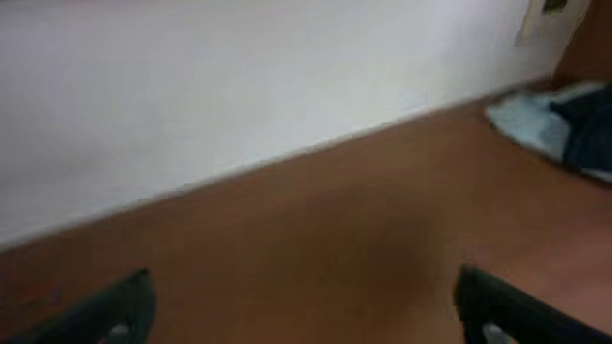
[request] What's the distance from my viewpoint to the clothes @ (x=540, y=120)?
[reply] 712 mm from the camera.
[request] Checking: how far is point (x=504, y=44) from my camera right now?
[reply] That's 767 mm.
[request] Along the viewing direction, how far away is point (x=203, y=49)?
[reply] 512 mm from the camera.
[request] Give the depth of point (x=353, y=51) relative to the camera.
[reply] Maybe 620 mm.
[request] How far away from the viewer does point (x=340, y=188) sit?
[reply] It's roughly 636 mm from the lens.
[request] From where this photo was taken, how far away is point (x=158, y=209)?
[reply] It's 636 mm away.
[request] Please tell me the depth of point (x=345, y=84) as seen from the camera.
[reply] About 658 mm.
